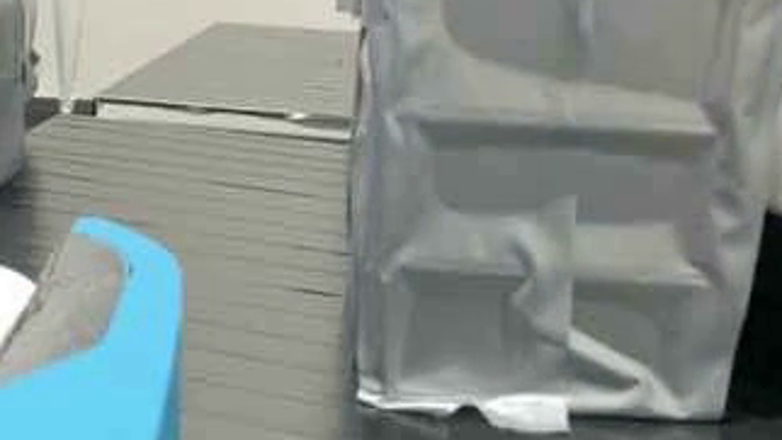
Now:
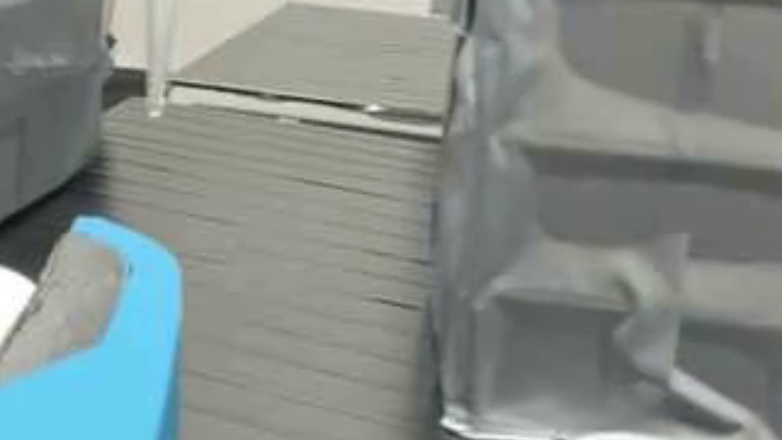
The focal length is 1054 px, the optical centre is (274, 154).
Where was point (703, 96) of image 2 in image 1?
[581, 64]
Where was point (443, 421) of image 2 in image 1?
[358, 394]
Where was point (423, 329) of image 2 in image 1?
[343, 313]
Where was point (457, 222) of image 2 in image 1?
[362, 199]
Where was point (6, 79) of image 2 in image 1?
out of view
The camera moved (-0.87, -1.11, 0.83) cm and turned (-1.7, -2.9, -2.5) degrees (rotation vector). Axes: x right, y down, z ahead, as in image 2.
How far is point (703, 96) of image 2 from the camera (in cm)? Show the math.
Match in image 1: (581, 64)
Lens distortion: small
Without the rotation = (581, 64) rotated by (1.7, 2.9, 2.5) degrees = (645, 46)
Disparity in x = 645 - 703 = -58 px
Pixels from centre = 645 - 274 = 371 px
Depth = (focal length * move right - pixels from centre * move ahead) / disparity = (1054 * (-0.87) - 371 * 0.83) / (-58) = (-916.98 - 307.93) / (-58) = -1224.91 / (-58) = 21.1 cm
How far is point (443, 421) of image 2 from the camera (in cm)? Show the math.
Match in image 1: (358, 394)
Lens distortion: small
Without the rotation = (358, 394) rotated by (1.7, 2.9, 2.5) degrees = (401, 367)
Disparity in y = 367 - 421 = -54 px
Pixels from centre = 367 - 154 = 213 px
Depth = (focal length * move down - pixels from centre * move ahead) / disparity = (1054 * (-1.11) - 213 * 0.83) / (-54) = (-1169.94 - 176.79) / (-54) = -1346.73 / (-54) = 24.9 cm
